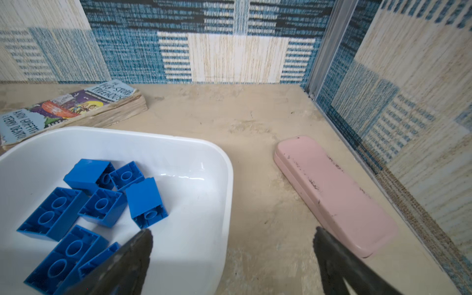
Would you say the pink case is wider than 4 cm?
Yes.
How far does the tall blue lego at (148, 211) lie from the point of view of this shot? A rough figure will do.
About 18 cm.
